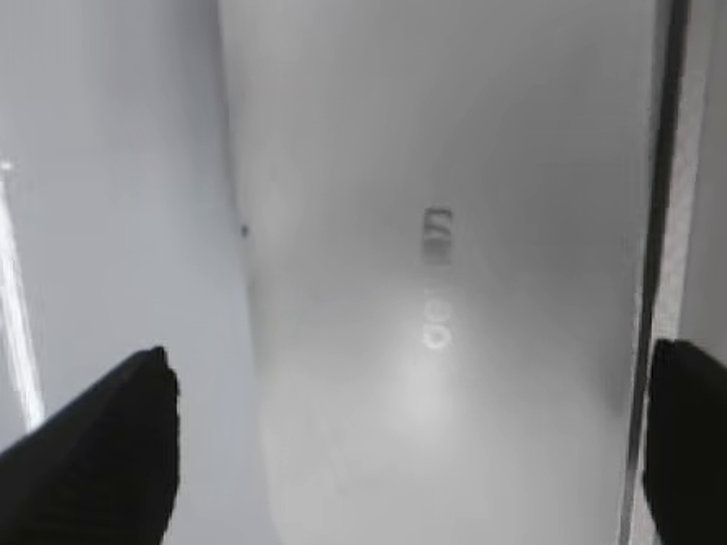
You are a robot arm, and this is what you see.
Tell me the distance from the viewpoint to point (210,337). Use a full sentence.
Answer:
Relative to the camera, point (210,337) sits at a depth of 0.177 m.
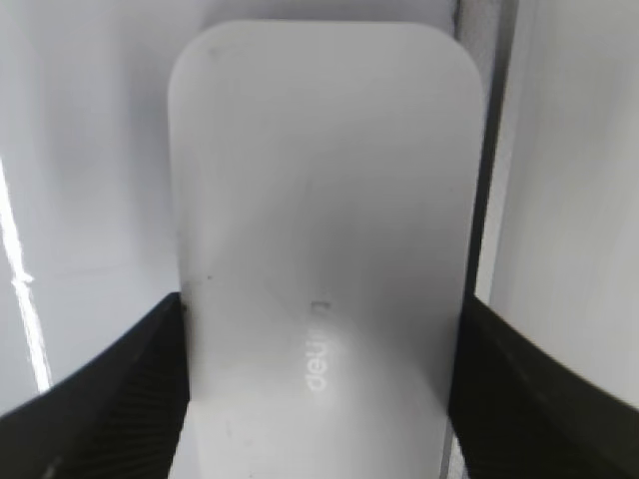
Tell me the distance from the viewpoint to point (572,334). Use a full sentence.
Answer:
Relative to the camera, point (572,334) sits at a depth of 0.167 m.
